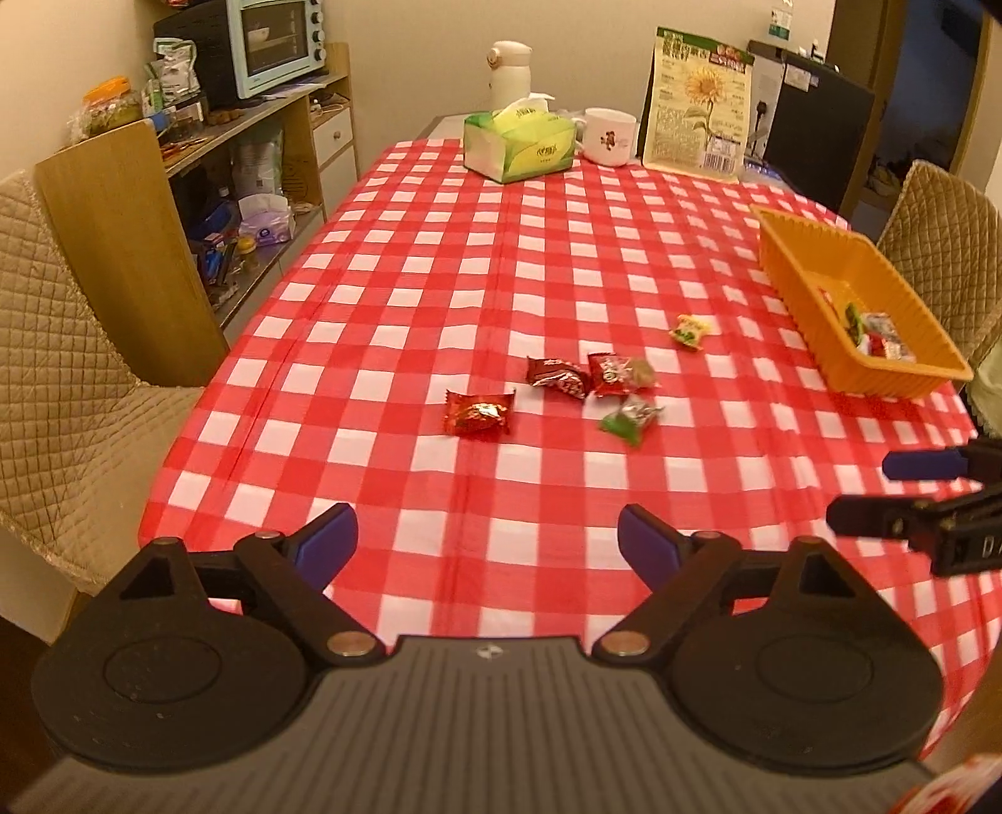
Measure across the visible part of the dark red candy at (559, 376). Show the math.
Physical size ≈ 4.8 cm
Edges: (527, 367), (590, 386)
Size in the image = √((590 - 527)² + (386 - 367)²) = 66 px
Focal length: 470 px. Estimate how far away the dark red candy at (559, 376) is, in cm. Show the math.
Depth = focal length · physical size / size in the image = 470 · 4.8 / 66 = 34.2 cm
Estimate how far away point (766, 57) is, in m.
0.843
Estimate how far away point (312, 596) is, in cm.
7.1
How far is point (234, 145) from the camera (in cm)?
106.8
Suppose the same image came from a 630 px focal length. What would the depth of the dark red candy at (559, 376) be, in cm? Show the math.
Depth = focal length · physical size / size in the image = 630 · 4.8 / 66 = 45.8 cm
